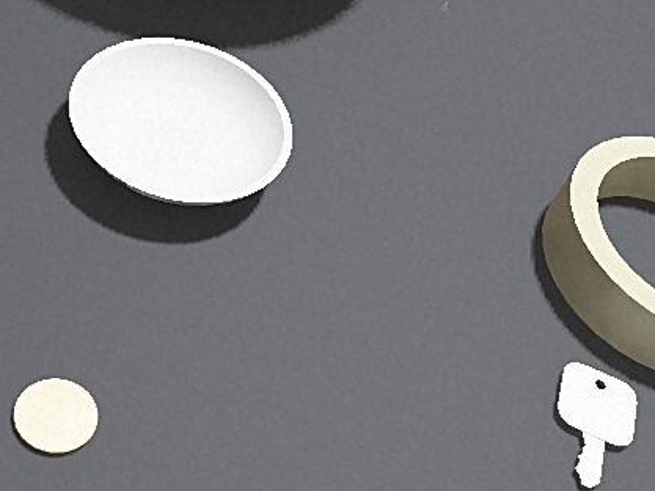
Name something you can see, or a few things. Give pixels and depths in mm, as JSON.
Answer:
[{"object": "bowl", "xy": [179, 121], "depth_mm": 406}, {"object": "coin", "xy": [55, 416], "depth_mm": 322}]

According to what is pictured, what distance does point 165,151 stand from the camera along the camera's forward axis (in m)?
0.395

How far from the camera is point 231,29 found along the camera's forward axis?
1.484 feet

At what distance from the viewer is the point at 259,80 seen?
1.353ft

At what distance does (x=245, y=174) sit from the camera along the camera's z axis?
0.395 m

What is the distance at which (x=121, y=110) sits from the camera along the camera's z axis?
0.400 metres

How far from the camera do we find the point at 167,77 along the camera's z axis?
41.3 centimetres

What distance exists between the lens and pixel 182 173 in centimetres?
39.1
